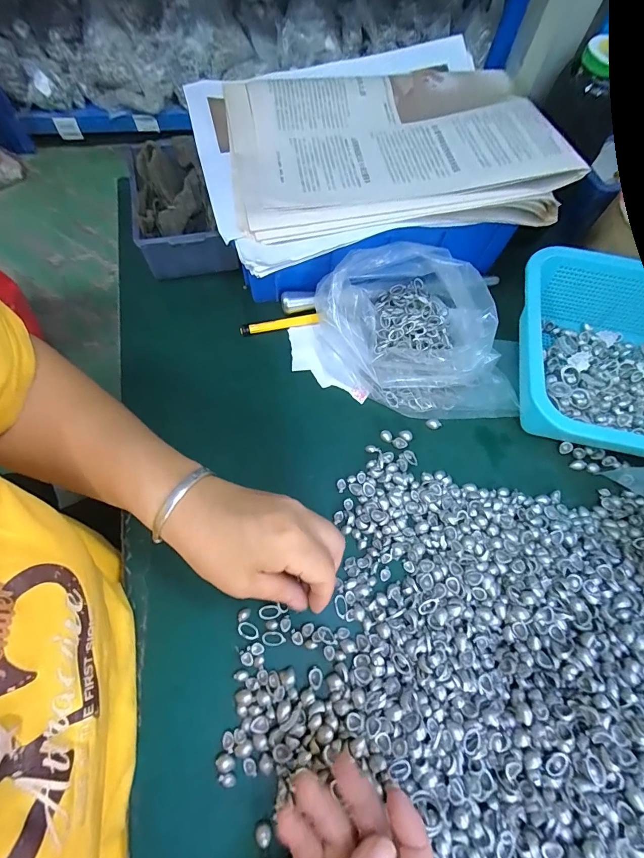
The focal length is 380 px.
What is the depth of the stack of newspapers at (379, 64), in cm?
34.6
